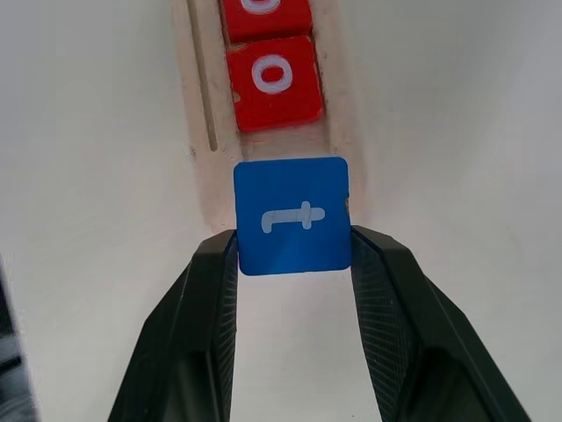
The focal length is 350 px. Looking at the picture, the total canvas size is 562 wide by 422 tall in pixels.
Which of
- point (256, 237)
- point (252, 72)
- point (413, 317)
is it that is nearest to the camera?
point (413, 317)

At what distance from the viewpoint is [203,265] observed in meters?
0.074

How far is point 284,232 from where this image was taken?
0.096 m

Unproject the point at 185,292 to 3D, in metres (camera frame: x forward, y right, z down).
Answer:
(0.068, -0.017, 0.016)

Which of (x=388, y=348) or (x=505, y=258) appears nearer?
(x=388, y=348)

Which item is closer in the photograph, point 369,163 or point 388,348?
point 388,348

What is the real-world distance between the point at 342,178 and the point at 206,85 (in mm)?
72

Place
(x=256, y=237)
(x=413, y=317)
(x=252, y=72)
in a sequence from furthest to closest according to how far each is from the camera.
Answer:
(x=252, y=72) → (x=256, y=237) → (x=413, y=317)

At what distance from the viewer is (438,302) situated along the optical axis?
0.064m

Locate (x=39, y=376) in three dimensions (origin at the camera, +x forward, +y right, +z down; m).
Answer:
(0.147, -0.100, 0.071)

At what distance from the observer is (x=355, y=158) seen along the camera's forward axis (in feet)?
0.452

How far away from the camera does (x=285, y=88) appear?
0.133 m

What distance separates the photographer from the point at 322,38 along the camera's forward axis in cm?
13.7

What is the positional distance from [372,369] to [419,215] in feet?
0.260

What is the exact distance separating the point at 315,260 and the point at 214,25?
10.2 cm

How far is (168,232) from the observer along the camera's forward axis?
0.144 m

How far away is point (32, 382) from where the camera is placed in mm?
147

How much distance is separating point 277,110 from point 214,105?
25 millimetres

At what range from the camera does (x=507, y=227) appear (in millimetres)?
142

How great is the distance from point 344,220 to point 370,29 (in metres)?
0.089

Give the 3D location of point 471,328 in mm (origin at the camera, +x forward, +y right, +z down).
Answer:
(63, 36, 22)

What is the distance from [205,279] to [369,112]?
0.100m
